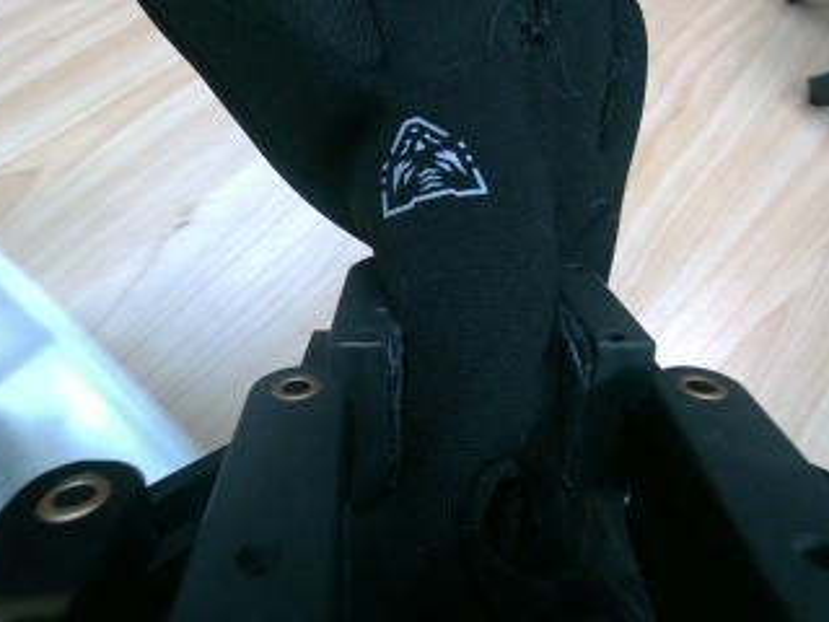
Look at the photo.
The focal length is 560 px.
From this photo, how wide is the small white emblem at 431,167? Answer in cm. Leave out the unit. 1.4
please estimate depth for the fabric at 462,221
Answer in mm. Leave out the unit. 89
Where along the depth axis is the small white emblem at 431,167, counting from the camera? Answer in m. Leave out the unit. 0.092
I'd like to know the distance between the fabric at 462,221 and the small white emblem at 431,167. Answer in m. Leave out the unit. 0.011
